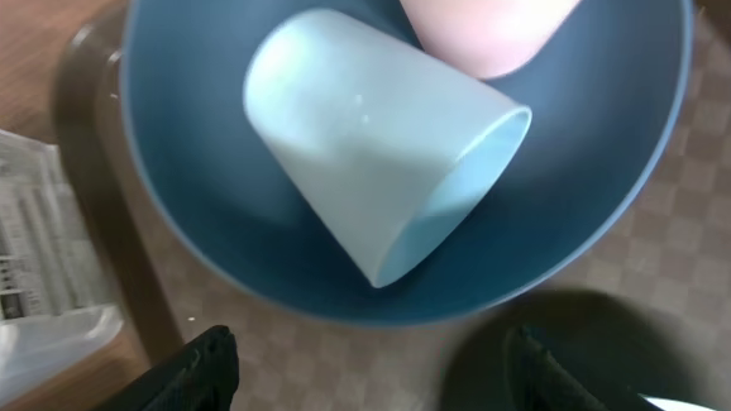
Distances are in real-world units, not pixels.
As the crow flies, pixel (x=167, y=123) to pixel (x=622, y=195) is 166 millimetres.
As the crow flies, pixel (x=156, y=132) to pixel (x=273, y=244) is 63 millimetres.
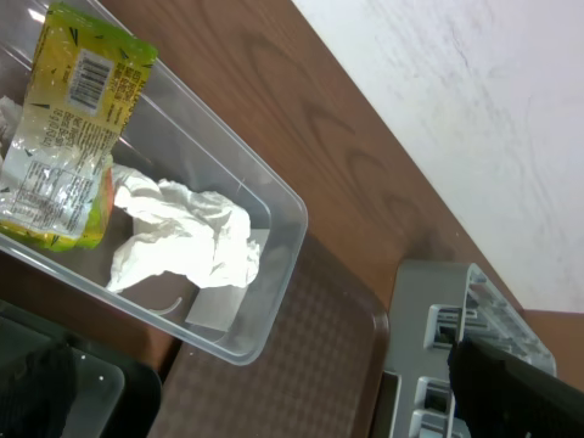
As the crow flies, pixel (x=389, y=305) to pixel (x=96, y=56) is 499 millimetres.
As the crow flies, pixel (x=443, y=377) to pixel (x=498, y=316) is 242 millimetres.
